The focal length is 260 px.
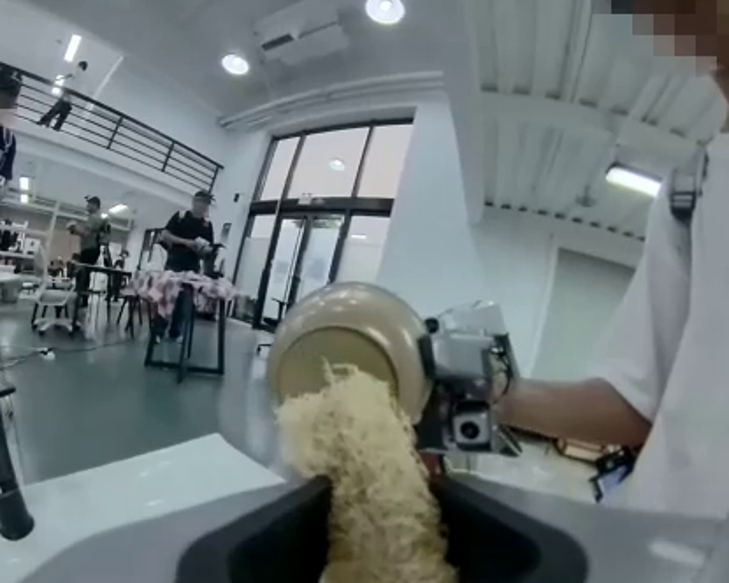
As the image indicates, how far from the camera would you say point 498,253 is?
349.7 centimetres

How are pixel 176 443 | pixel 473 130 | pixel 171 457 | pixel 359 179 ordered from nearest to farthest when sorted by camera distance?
pixel 171 457
pixel 176 443
pixel 473 130
pixel 359 179

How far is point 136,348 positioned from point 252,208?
452.9cm

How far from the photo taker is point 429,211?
12.875 ft

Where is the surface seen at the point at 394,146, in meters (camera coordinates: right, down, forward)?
(0.535, -2.744, 4.838)

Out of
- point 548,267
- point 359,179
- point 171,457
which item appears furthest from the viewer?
point 359,179

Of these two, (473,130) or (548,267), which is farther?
(548,267)

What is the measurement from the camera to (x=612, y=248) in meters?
2.951

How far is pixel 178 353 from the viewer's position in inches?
90.24

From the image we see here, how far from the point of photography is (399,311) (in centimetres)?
14.5

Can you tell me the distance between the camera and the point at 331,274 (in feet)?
15.737

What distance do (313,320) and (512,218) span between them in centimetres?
410.9

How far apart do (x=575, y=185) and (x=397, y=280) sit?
256.5 centimetres

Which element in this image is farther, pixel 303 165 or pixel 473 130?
pixel 303 165

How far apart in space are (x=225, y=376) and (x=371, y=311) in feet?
8.224

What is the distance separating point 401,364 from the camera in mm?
126

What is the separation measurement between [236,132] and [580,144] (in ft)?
23.843

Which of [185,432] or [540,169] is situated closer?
[185,432]

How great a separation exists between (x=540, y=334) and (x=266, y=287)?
5001mm

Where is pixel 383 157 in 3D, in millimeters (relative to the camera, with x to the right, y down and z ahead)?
(344, -2539, 4882)

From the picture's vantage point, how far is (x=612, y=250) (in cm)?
295.0

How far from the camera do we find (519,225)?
345.3 cm

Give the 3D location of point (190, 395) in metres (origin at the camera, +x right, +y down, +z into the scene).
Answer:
(-1.238, 0.687, 1.578)
